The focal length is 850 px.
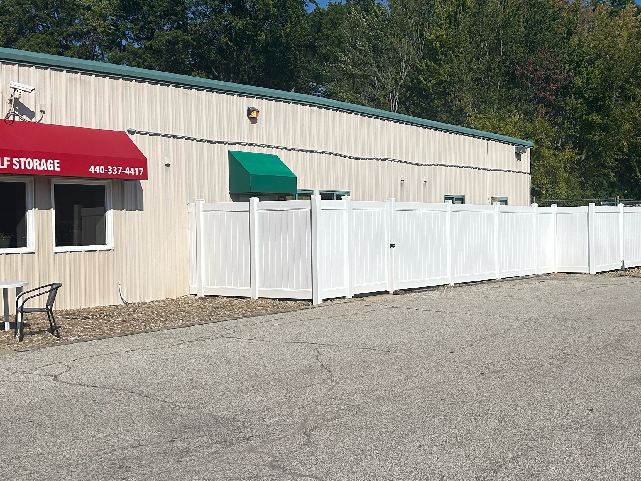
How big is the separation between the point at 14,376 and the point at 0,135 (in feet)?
19.6

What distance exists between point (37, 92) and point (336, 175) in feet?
28.6

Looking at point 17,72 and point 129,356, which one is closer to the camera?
point 129,356

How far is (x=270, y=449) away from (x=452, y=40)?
39.9 metres

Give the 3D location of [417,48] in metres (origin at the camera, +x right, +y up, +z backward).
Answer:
(5.19, 10.29, -45.22)

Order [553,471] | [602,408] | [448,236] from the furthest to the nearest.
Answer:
[448,236] > [602,408] > [553,471]

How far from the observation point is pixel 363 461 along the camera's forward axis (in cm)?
604

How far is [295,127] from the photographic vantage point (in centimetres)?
2119

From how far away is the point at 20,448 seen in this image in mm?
6731

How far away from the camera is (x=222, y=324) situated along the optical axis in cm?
1416

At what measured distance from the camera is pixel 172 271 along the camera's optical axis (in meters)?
18.1

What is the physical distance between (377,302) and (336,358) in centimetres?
651

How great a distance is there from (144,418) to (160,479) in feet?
6.13

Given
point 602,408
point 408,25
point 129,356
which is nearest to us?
point 602,408

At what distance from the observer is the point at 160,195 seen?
1787 centimetres

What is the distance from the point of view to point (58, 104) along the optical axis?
1608cm

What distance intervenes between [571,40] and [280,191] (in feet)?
108

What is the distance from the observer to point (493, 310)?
50.2ft

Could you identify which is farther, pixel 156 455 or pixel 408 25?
pixel 408 25

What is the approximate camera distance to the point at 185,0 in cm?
5050

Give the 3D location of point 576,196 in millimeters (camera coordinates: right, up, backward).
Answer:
(15189, 2634, -49549)

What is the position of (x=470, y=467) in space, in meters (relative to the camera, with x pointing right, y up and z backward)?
(1.04, -1.56, -5.81)

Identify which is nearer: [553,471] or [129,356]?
[553,471]
